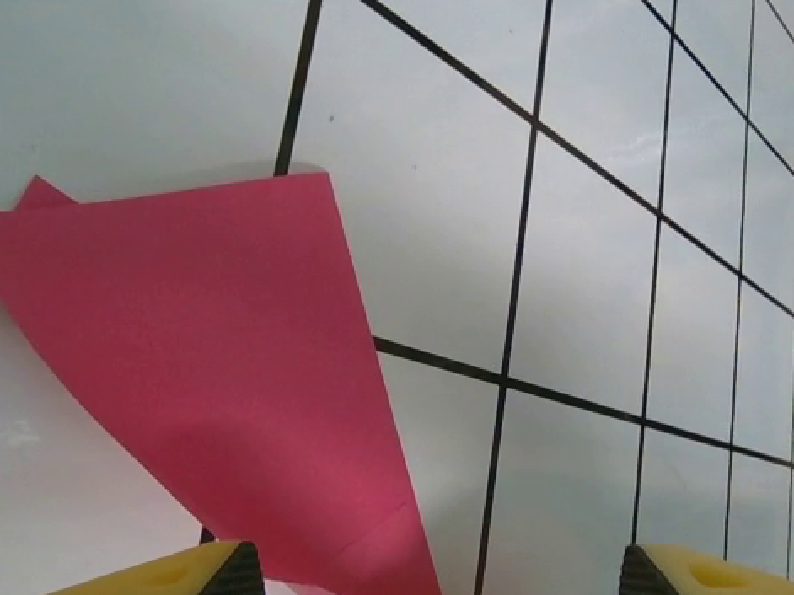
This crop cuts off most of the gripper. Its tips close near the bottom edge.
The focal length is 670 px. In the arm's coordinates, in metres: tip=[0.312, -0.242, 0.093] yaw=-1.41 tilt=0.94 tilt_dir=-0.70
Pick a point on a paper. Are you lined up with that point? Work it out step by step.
Paper: at (196, 314)
Spot straight below the gripper: (179, 503)
Offset right in the image ~ 0.002 m
Offset up in the image ~ 0.043 m
Image right, in the arm's axes = (cos(yaw), sin(yaw)) = (cos(-1.41), sin(-1.41)) = (0.160, -0.987)
Image up, in the arm's axes = (-sin(yaw), cos(yaw)) = (0.987, 0.160)
Move = offset right * image right + offset up * image up = 0.002 * (0.160, -0.987) + 0.043 * (0.987, 0.160) = (0.043, 0.005) m
Target = tip + move = (0.312, -0.242) + (0.043, 0.005) = (0.355, -0.237) m
Length of the move = sqrt(0.043**2 + 0.005**2) = 0.043 m
Lined up (within 0.02 m)? 0.043 >= 0.02, so no
